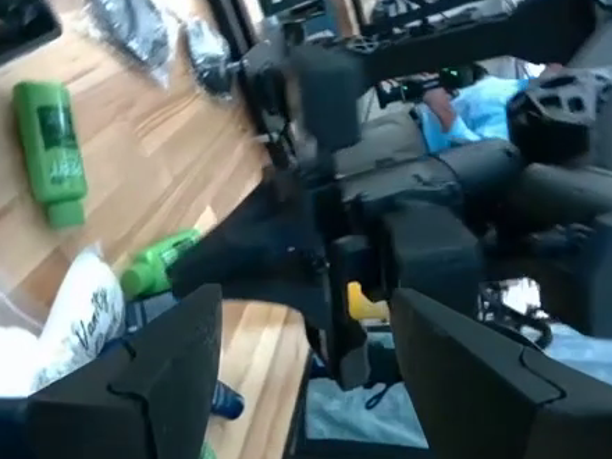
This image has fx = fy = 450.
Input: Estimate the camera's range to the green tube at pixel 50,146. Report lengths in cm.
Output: 29.1 cm, roughly.
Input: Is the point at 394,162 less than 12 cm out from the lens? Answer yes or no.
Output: no
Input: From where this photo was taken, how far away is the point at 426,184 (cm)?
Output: The point at 426,184 sits about 24.5 cm away.
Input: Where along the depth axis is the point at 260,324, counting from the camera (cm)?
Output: Looks like 59.3 cm.
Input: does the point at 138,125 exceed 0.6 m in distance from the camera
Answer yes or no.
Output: no
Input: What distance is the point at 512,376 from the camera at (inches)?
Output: About 2.6 in.
